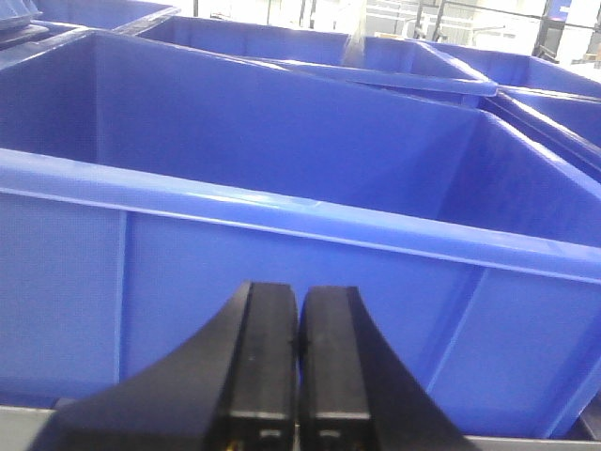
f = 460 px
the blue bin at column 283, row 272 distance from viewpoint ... 24.4 centimetres.
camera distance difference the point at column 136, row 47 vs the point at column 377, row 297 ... 24.1 centimetres.
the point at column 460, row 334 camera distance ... 28.1 centimetres.
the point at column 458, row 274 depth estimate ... 26.1 centimetres.
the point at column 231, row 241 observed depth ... 24.7 centimetres.
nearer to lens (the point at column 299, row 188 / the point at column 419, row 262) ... The point at column 419, row 262.
